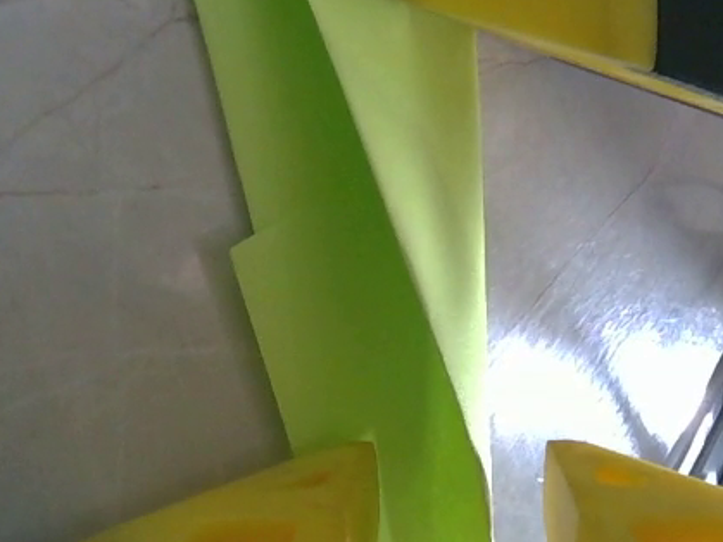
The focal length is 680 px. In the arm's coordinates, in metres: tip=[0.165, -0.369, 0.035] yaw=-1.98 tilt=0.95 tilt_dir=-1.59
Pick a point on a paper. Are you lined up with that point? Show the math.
Paper: at (354, 133)
Spot straight below the gripper: (403, 455)
Gap right in the picture: about -0.005 m
Gap up in the picture: about 0.048 m
Picture right, in the arm's axes = (cos(yaw), sin(yaw)) = (cos(-1.98), sin(-1.98)) = (-0.398, -0.917)
Picture up, in the arm's axes = (-sin(yaw), cos(yaw)) = (0.917, -0.398)
Move = gap right * picture right + gap up * picture up = -0.005 * (-0.398, -0.917) + 0.048 * (0.917, -0.398) = (0.046, -0.015) m
New position = tip + move = (0.165, -0.369) + (0.046, -0.015) = (0.211, -0.384) m
Distance to move = sqrt(0.046^2 + (-0.015)^2) = 0.048 m
Lined up (within 0.02 m)? 0.048 >= 0.02, so no
